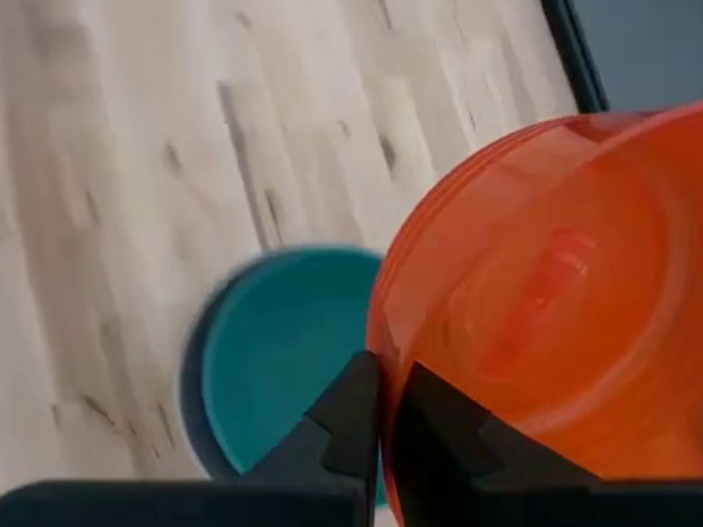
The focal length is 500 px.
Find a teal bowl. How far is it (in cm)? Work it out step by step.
Location: (284, 340)
Endpoints: (208, 417), (355, 248)
Size in the image = sqrt((355 - 208)^2 + (417 - 248)^2) = 224 px
Physical size: about 12.5 cm
Depth = focal length * physical size / size in the image = 500 * 12.5 / 224 = 27.9 cm
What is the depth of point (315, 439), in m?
0.067
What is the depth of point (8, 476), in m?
0.344
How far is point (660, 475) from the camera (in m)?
0.139
